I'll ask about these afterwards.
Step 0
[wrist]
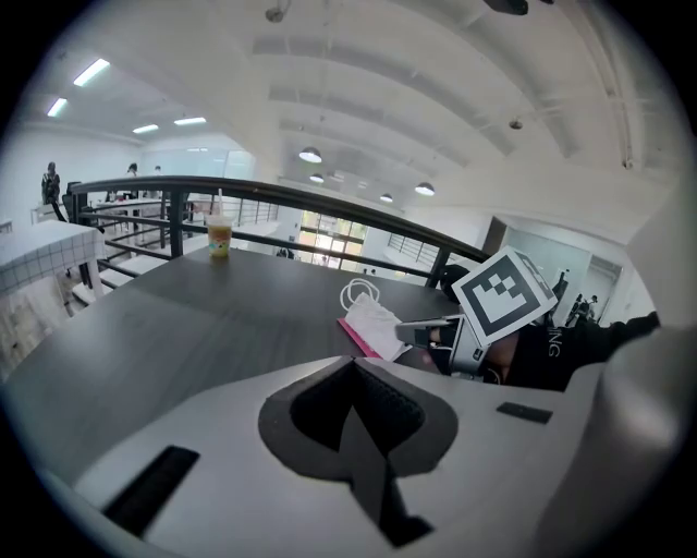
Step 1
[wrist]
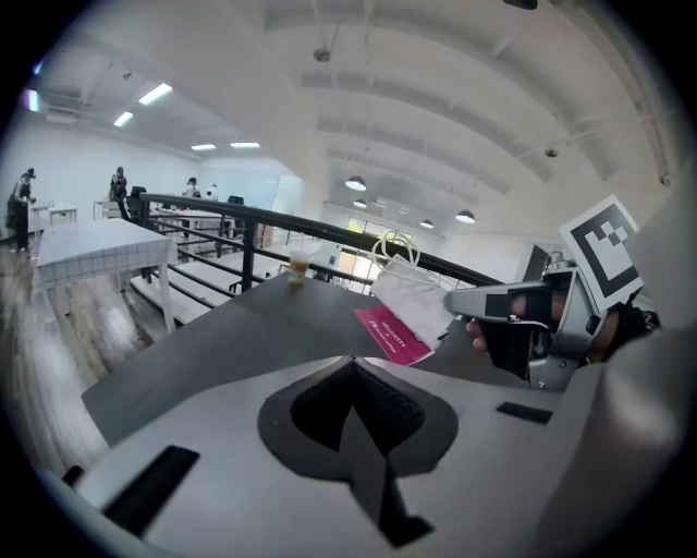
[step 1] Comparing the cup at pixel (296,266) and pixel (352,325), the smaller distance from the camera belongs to pixel (352,325).
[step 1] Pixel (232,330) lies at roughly 31.7 cm from the camera.
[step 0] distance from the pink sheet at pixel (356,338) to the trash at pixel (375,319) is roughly 5.0 cm
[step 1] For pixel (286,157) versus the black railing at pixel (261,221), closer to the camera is the black railing at pixel (261,221).
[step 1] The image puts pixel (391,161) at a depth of 448.8 cm.
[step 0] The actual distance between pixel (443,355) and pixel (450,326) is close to 3.9 cm.
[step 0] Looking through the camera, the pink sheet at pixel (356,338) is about 29.2 cm away.
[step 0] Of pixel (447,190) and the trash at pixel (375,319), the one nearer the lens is the trash at pixel (375,319).
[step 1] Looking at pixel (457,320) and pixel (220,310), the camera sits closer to pixel (220,310).
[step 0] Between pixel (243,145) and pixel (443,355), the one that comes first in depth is pixel (443,355).
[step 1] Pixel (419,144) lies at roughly 337.8 cm from the camera.
